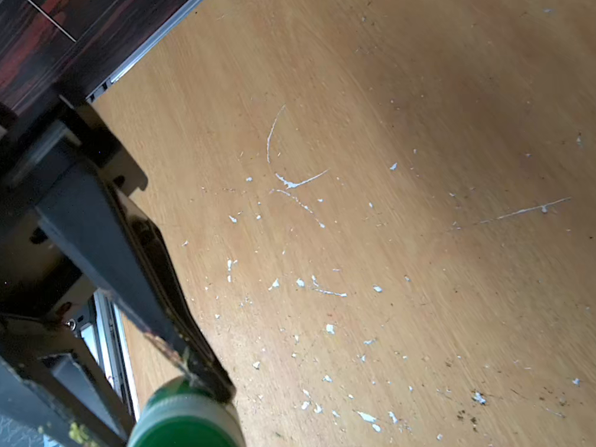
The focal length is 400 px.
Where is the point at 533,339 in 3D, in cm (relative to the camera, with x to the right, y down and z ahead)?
(16.0, 7.9, 32.6)

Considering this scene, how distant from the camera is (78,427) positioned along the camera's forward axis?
0.320ft

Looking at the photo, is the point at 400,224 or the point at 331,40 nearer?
the point at 400,224

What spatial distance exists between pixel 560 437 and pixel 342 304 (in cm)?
16.3

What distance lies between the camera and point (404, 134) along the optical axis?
0.41m

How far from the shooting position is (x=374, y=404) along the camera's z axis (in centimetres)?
33.9

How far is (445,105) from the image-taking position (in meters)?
0.40

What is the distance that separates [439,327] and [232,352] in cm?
18.4

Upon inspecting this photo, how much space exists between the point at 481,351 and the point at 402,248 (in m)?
0.09

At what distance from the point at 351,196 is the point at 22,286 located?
0.32m

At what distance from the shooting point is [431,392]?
0.33 metres

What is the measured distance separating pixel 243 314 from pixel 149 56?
15.70 inches

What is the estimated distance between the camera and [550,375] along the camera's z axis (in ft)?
1.04

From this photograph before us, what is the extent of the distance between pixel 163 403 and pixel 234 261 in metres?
0.33

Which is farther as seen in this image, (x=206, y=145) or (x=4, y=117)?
(x=206, y=145)

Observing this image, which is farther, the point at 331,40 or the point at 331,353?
the point at 331,40

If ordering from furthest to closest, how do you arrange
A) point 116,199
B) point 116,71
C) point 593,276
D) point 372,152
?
1. point 116,71
2. point 372,152
3. point 593,276
4. point 116,199

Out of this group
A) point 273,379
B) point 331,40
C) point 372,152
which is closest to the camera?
point 273,379

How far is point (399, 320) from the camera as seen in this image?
355mm

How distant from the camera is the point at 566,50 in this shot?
385mm

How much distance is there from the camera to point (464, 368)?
331 millimetres

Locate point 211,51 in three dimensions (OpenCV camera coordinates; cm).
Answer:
(-11.7, -21.2, 52.9)

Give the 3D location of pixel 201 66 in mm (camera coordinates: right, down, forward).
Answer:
(-131, -194, 528)
